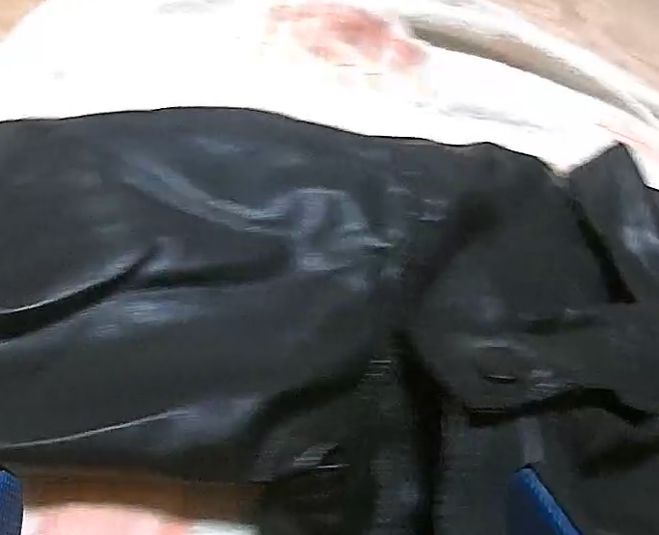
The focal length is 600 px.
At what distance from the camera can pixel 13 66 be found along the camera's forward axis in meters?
0.289

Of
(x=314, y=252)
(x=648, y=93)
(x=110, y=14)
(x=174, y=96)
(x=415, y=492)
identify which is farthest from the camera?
(x=648, y=93)

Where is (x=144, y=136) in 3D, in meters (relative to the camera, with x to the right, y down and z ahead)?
(-0.076, -0.055, 0.235)

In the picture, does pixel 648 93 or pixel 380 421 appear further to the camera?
pixel 648 93

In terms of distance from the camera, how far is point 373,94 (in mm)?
359

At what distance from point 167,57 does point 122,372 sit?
0.235 metres

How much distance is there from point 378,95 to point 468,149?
9.0 cm

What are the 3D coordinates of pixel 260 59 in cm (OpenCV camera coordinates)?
(-4.0, -13.0, 35.3)

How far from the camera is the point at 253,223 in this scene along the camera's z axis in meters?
0.217

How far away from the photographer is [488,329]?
9.00 inches

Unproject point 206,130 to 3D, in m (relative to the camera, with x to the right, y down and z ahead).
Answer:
(-0.051, -0.059, 0.246)

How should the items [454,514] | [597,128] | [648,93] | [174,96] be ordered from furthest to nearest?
[648,93]
[597,128]
[174,96]
[454,514]

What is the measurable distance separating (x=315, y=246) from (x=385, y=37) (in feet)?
0.776

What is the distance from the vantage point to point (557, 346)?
0.200 meters

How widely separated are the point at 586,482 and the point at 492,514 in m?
0.055

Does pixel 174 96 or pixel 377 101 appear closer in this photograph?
pixel 174 96

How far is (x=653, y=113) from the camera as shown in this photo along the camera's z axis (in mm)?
532

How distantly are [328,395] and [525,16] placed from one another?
0.635m

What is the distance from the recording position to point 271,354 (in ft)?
0.570

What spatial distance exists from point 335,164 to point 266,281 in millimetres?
73

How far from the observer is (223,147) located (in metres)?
0.241

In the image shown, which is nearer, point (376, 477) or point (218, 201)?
point (376, 477)

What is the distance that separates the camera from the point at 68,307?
16.9 centimetres
